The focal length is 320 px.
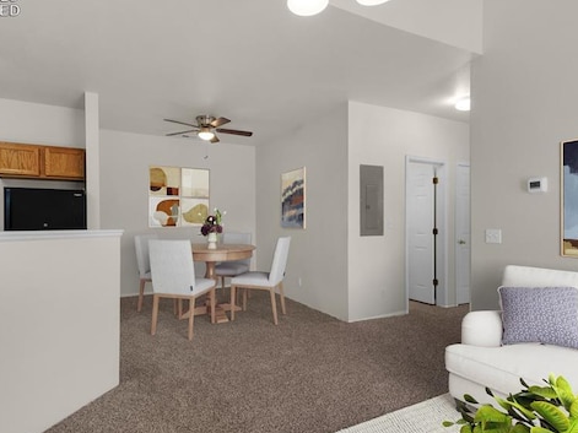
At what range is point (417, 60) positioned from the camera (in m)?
2.96

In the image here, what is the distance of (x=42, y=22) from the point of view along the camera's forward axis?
83.8 inches

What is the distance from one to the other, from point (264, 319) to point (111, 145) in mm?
3441

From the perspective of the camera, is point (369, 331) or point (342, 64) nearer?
point (342, 64)

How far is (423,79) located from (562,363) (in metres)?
2.64

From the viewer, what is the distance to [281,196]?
523 cm

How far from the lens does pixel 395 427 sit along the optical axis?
1884 mm

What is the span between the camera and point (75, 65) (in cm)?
274

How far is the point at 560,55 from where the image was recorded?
250 centimetres

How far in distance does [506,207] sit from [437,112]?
6.66ft

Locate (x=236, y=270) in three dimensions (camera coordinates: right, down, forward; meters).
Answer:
(-0.78, 0.77, 4.52)

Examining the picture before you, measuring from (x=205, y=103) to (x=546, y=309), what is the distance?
365 centimetres

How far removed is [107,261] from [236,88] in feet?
7.33

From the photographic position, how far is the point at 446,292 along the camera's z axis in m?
4.61

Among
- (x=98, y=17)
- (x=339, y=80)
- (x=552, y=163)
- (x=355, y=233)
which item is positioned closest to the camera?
(x=98, y=17)

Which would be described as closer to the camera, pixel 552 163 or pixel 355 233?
pixel 552 163

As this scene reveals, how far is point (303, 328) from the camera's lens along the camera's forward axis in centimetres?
358

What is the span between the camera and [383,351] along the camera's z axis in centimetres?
299

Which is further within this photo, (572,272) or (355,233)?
(355,233)

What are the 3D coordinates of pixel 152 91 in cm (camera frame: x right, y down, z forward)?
(-149, -135, 337)

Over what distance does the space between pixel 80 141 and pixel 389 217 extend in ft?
13.2

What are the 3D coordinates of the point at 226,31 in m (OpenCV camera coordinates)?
(-0.48, -1.37, 2.36)

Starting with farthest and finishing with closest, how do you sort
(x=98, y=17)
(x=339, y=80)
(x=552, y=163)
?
(x=339, y=80) → (x=552, y=163) → (x=98, y=17)
